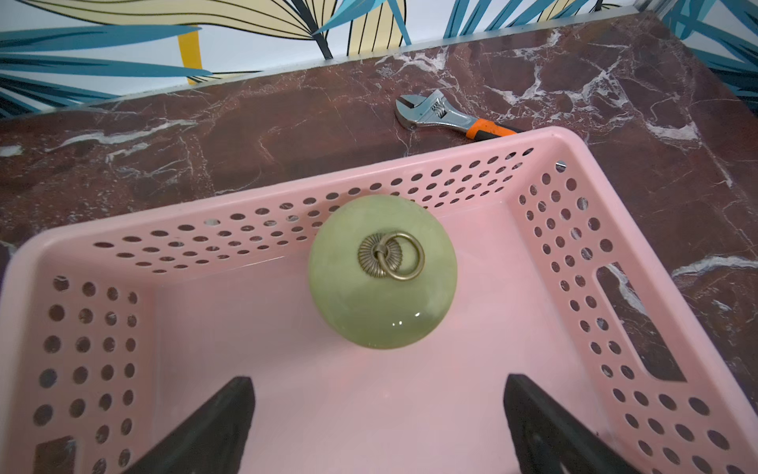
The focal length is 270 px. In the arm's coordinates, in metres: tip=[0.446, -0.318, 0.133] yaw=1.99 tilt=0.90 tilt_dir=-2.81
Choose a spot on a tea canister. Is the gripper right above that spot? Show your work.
Tea canister: at (369, 312)
Going straight down, the gripper lands at: (363, 374)
Error right in the image ≈ -0.002 m
Error up in the image ≈ 0.027 m
Image right, in the arm's axes = (cos(yaw), sin(yaw)) = (cos(1.99), sin(1.99)) = (-0.407, 0.913)
Image up, in the arm's axes = (-sin(yaw), cos(yaw)) = (-0.913, -0.407)
Move = error right × image right + error up × image up = -0.002 × (-0.407, 0.913) + 0.027 × (-0.913, -0.407) = (-0.024, -0.013) m
Target = tip + move = (0.446, -0.318) + (-0.024, -0.013) = (0.422, -0.331) m
Length of the move = √((-0.024)² + (-0.013)²) = 0.027 m
Lined up (within 0.02 m)? 0.027 ≥ 0.02, so no
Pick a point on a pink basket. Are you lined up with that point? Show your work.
Pink basket: at (246, 229)
Going straight down, the gripper lands at: (363, 374)
Error right in the image ≈ -0.083 m
Error up in the image ≈ 0.084 m
Image right, in the arm's axes = (cos(yaw), sin(yaw)) = (cos(1.99), sin(1.99)) = (-0.407, 0.913)
Image up, in the arm's axes = (-sin(yaw), cos(yaw)) = (-0.913, -0.407)
Move = error right × image right + error up × image up = -0.083 × (-0.407, 0.913) + 0.084 × (-0.913, -0.407) = (-0.043, -0.110) m
Target = tip + move = (0.446, -0.318) + (-0.043, -0.110) = (0.403, -0.428) m
Length of the move = √((-0.043)² + (-0.110)²) = 0.118 m
Lined up (within 0.02 m)? 0.118 ≥ 0.02, so no
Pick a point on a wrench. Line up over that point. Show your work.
Wrench: at (443, 115)
Going straight down, the gripper lands at: (363, 374)
Error right in the image ≈ 0.082 m
Error up in the image ≈ 0.235 m
Image right, in the arm's axes = (cos(yaw), sin(yaw)) = (cos(1.99), sin(1.99)) = (-0.407, 0.913)
Image up, in the arm's axes = (-sin(yaw), cos(yaw)) = (-0.913, -0.407)
Move = error right × image right + error up × image up = 0.082 × (-0.407, 0.913) + 0.235 × (-0.913, -0.407) = (-0.248, -0.021) m
Target = tip + move = (0.446, -0.318) + (-0.248, -0.021) = (0.198, -0.339) m
Length of the move = √((-0.248)² + (-0.021)²) = 0.249 m
Lined up already (within 0.02 m)? 0.249 ≥ 0.02, so no
